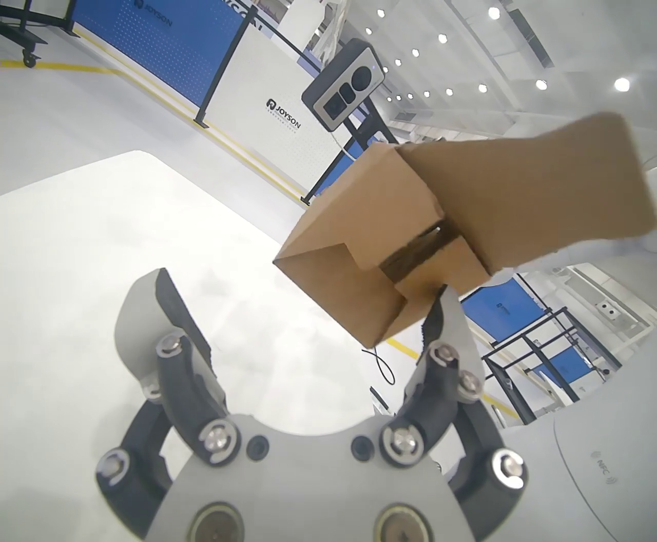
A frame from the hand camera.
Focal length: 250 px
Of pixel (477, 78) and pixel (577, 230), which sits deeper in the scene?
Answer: pixel (477, 78)
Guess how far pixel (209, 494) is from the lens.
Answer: approximately 0.05 metres
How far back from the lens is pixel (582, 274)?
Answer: approximately 3.82 metres
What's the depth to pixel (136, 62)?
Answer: approximately 2.28 metres
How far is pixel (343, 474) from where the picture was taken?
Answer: approximately 0.05 metres
